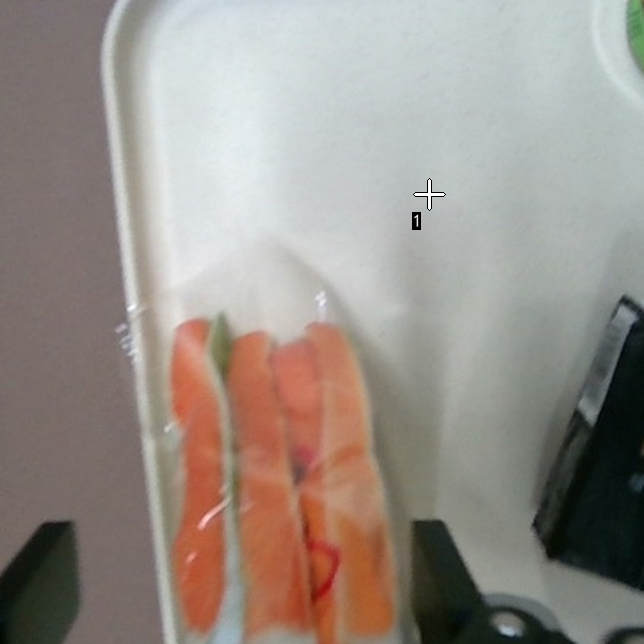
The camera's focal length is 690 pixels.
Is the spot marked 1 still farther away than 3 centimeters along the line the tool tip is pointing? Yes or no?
Yes.
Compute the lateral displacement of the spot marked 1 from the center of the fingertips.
Right 4.9 centimeters.
